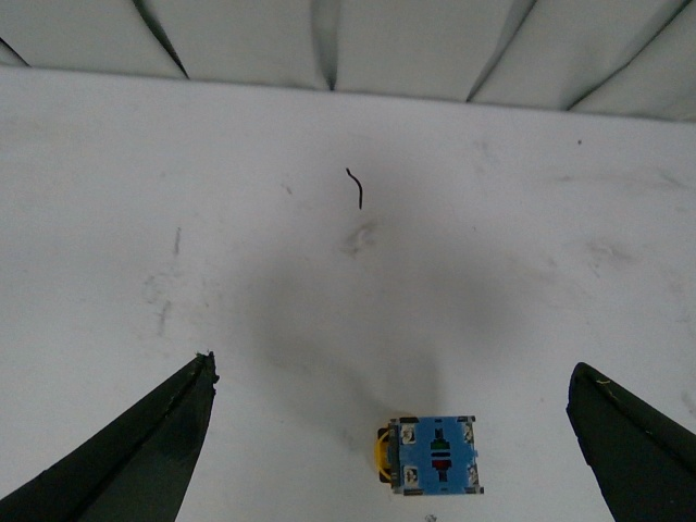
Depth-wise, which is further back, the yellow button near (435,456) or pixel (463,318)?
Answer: pixel (463,318)
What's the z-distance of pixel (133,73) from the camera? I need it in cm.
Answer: 32.9 cm
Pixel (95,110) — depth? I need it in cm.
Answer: 32.3 cm
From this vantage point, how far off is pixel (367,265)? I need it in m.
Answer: 0.284 m
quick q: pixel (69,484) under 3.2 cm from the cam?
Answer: no
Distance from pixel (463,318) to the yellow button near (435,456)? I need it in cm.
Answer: 11.7 cm
